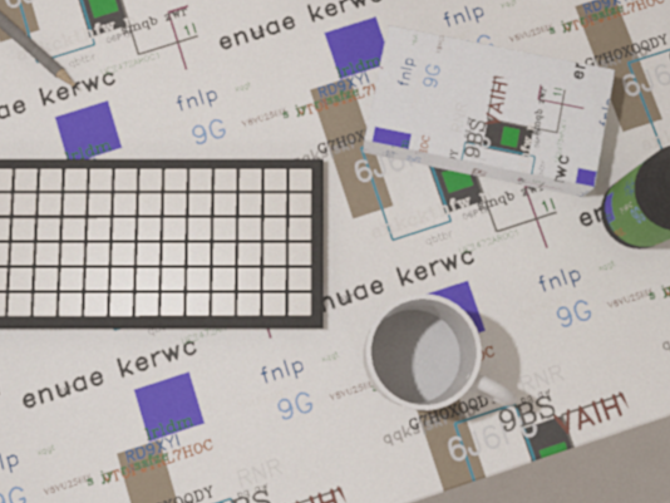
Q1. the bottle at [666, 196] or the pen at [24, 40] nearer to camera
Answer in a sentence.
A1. Between the bottle at [666, 196] and the pen at [24, 40], the one that comes first in depth is the bottle.

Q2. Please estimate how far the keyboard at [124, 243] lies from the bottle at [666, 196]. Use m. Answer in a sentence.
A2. Taking depth into account, the keyboard at [124, 243] and the bottle at [666, 196] are 0.390 meters apart.

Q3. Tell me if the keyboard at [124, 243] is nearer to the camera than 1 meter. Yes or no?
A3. Yes.

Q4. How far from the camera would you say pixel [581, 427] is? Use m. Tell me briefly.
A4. The camera depth at pixel [581, 427] is 0.748 meters.

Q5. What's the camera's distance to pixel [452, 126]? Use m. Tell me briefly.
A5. Looking through the camera, pixel [452, 126] is about 0.738 meters away.

